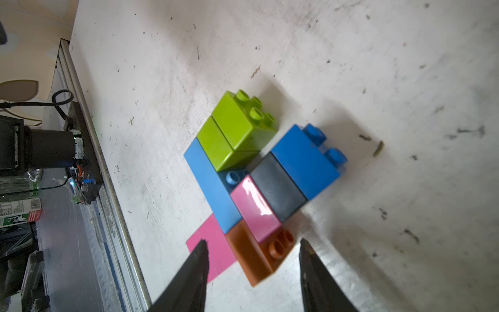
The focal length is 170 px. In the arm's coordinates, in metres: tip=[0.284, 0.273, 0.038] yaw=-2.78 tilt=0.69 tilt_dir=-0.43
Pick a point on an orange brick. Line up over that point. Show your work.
Orange brick: pixel (256, 259)
Where the gripper would land: (256, 250)
Error right in the image: about 0.000 m
Error up in the image: about -0.004 m
Image right, in the arm's axes = (cos(yaw), sin(yaw)) = (cos(-2.78), sin(-2.78)) = (-0.935, -0.354)
Image up, in the arm's axes = (-sin(yaw), cos(yaw)) = (0.354, -0.935)
Move = error right * image right + error up * image up = 0.000 * (-0.935, -0.354) + (-0.004) * (0.354, -0.935) = (-0.001, 0.004) m
New position = tip + move = (0.284, 0.273) + (-0.001, 0.004) = (0.283, 0.277) m
Distance to move = sqrt((-0.001)^2 + 0.004^2) = 0.004 m
Already lined up (within 0.02 m)? 0.004 < 0.02, so yes
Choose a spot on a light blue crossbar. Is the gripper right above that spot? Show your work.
Light blue crossbar: pixel (213, 186)
Where the gripper would land: (256, 250)
Error right in the image: about -0.034 m
Error up in the image: about 0.030 m
Image right, in the arm's axes = (cos(yaw), sin(yaw)) = (cos(-2.78), sin(-2.78)) = (-0.935, -0.354)
Image up, in the arm's axes = (-sin(yaw), cos(yaw)) = (0.354, -0.935)
Move = error right * image right + error up * image up = -0.034 * (-0.935, -0.354) + 0.030 * (0.354, -0.935) = (0.042, -0.016) m
New position = tip + move = (0.284, 0.273) + (0.042, -0.016) = (0.326, 0.257) m
Distance to move = sqrt(0.042^2 + (-0.016)^2) = 0.045 m
Lined up (within 0.02 m)? 0.045 >= 0.02, so no
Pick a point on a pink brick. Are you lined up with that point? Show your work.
Pink brick: pixel (254, 208)
Where the gripper would land: (256, 250)
Error right in the image: about -0.003 m
Error up in the image: about 0.021 m
Image right, in the arm's axes = (cos(yaw), sin(yaw)) = (cos(-2.78), sin(-2.78)) = (-0.935, -0.354)
Image up, in the arm's axes = (-sin(yaw), cos(yaw)) = (0.354, -0.935)
Move = error right * image right + error up * image up = -0.003 * (-0.935, -0.354) + 0.021 * (0.354, -0.935) = (0.010, -0.019) m
New position = tip + move = (0.284, 0.273) + (0.010, -0.019) = (0.294, 0.254) m
Distance to move = sqrt(0.010^2 + (-0.019)^2) = 0.021 m
Lined up (within 0.02 m)? 0.021 >= 0.02, so no
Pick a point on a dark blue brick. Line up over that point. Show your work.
Dark blue brick: pixel (302, 161)
Where the gripper would land: (256, 250)
Error right in the image: about 0.024 m
Error up in the image: about 0.047 m
Image right, in the arm's axes = (cos(yaw), sin(yaw)) = (cos(-2.78), sin(-2.78)) = (-0.935, -0.354)
Image up, in the arm's axes = (-sin(yaw), cos(yaw)) = (0.354, -0.935)
Move = error right * image right + error up * image up = 0.024 * (-0.935, -0.354) + 0.047 * (0.354, -0.935) = (-0.006, -0.052) m
New position = tip + move = (0.284, 0.273) + (-0.006, -0.052) = (0.278, 0.221) m
Distance to move = sqrt((-0.006)^2 + (-0.052)^2) = 0.052 m
Already lined up (within 0.02 m)? 0.052 >= 0.02, so no
